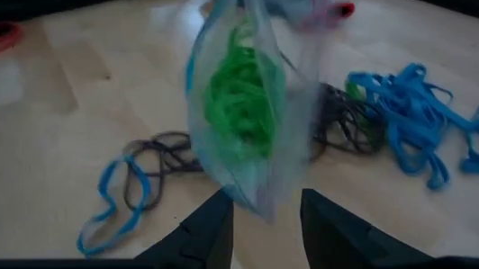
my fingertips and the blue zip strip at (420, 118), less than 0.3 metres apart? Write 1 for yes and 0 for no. 1
